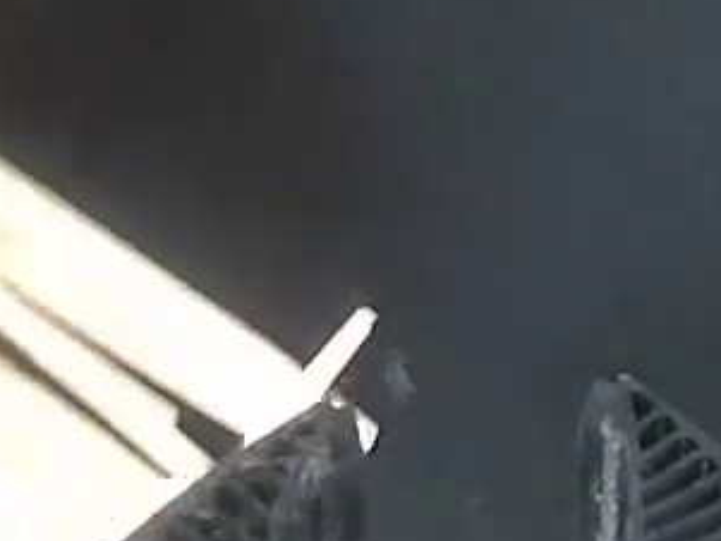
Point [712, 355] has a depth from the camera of 239 mm.
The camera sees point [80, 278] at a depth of 224 mm.
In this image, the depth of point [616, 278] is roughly 238 mm.
